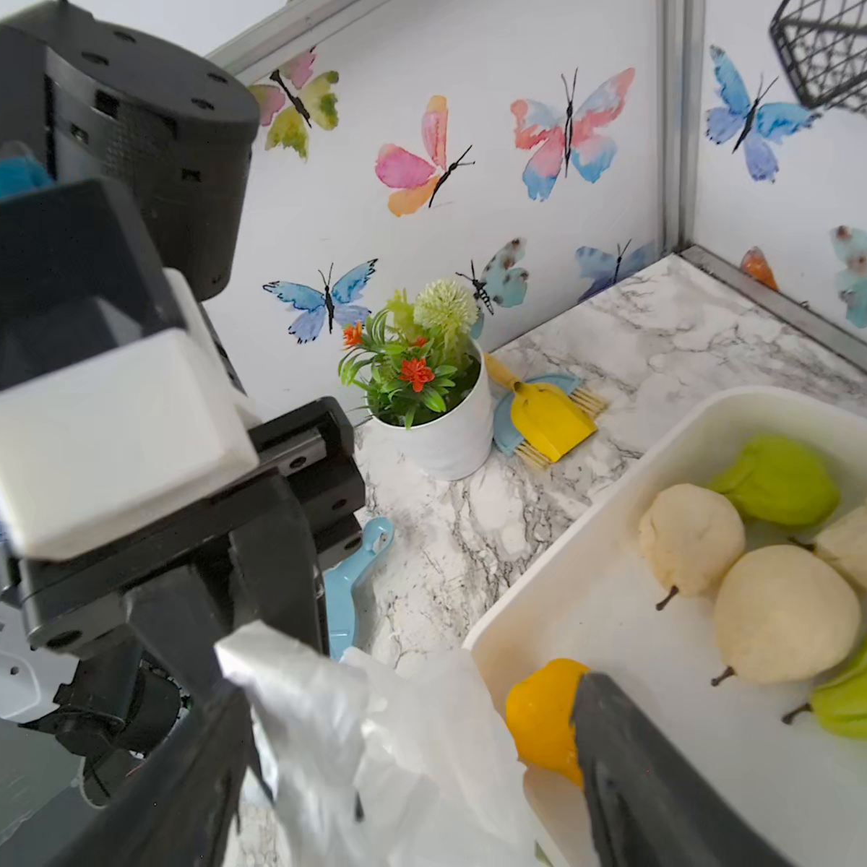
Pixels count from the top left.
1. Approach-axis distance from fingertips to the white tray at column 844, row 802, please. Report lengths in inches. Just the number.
4.2
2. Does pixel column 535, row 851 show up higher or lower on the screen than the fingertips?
lower
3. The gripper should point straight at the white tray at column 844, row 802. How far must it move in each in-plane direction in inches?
10.6 right and 9.0 down
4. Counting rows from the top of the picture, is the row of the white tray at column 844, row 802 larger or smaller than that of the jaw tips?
larger
